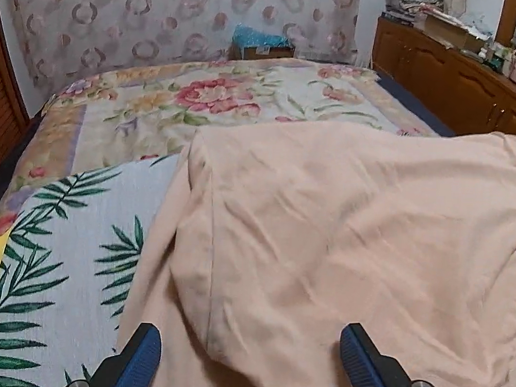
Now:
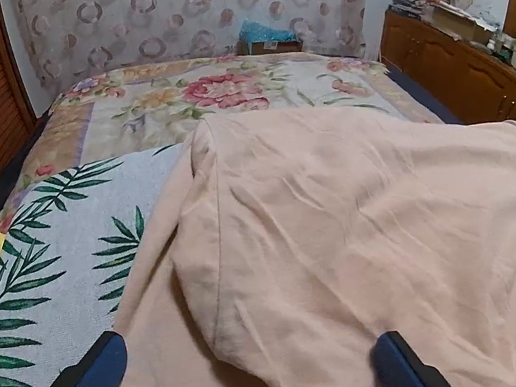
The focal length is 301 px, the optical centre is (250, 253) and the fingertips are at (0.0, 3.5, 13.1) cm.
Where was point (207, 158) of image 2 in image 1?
[203, 172]
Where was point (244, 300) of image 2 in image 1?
[231, 305]
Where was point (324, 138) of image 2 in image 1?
[313, 154]
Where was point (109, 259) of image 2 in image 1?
[110, 265]
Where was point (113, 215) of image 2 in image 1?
[113, 224]
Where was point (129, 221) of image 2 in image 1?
[129, 229]
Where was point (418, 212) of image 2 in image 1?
[400, 224]
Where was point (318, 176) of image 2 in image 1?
[306, 190]
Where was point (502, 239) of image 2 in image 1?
[481, 250]
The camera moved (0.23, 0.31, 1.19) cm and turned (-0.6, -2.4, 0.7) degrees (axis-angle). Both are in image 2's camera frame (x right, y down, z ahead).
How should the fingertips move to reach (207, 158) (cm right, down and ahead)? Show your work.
Match in image 1: (203, 172)
Lens distortion: too large to triangulate
Depth: about 14.5 cm
Right of the camera: about -2.1 cm
Down from the camera: about -4.8 cm
From the fingertips = (right, down, depth) - fingertips = (-2.1, -4.8, 14.5) - (0.0, 3.5, 13.1) = (-2.1, -8.3, 1.4) cm
Between the fingers? no
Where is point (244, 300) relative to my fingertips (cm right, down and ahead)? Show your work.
Match in image 1: (231, 305)
Lens distortion: small
Without the rotation = (231, 305) rotated by (0.6, 2.4, -0.7) degrees = (244, 302)
Disparity in y = 302 - 300 = 2 px, too small to triangulate
Depth: about 10.2 cm
Right of the camera = (x - centre x) * depth / focal length = (244 - 250) * 10.2 / 301 = -0.2 cm
Down from the camera = (y - centre y) * depth / focal length = (300 - 253) * 10.2 / 301 = 1.6 cm
From the fingertips = (right, down, depth) - fingertips = (-0.2, 1.6, 10.2) - (0.0, 3.5, 13.1) = (-0.2, -1.9, -2.9) cm
Between the fingers? no
